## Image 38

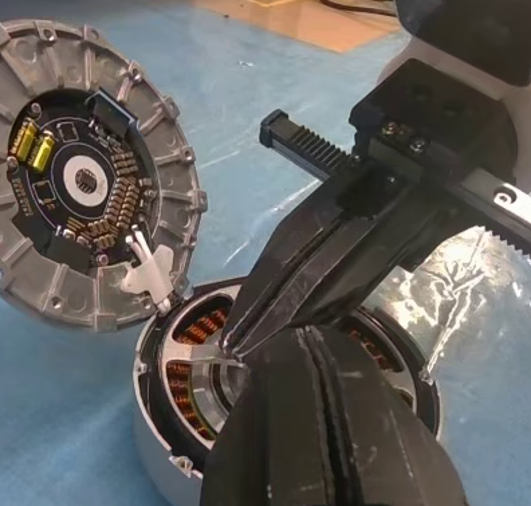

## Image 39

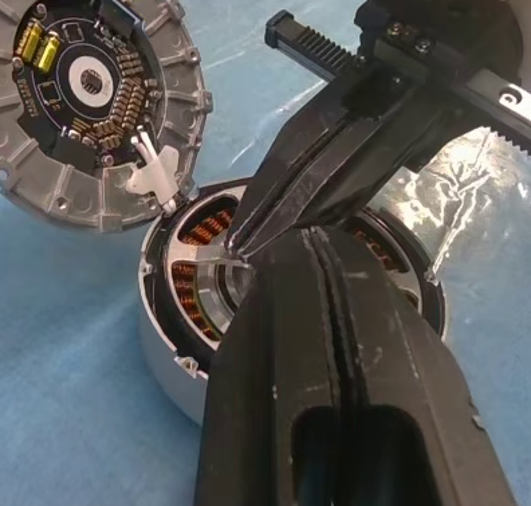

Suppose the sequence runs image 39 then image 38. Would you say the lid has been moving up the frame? no
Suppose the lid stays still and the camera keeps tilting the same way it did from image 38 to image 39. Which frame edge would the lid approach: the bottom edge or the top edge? the top edge
